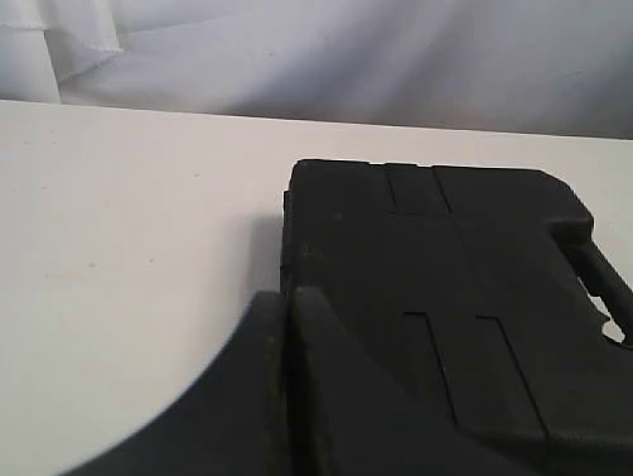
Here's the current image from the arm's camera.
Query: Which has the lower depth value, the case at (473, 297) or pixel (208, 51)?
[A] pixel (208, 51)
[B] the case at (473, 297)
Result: B
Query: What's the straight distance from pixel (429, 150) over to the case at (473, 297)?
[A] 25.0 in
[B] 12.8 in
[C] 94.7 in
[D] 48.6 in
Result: B
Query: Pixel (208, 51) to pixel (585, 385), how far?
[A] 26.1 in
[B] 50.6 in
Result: A
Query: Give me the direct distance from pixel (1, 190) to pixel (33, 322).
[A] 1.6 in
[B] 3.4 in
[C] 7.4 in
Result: C
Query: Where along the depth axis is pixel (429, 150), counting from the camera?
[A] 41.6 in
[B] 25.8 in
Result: B
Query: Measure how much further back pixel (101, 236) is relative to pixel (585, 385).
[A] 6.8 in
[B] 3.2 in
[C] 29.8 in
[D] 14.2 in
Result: A
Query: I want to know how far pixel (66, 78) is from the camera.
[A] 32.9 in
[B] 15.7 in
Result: A
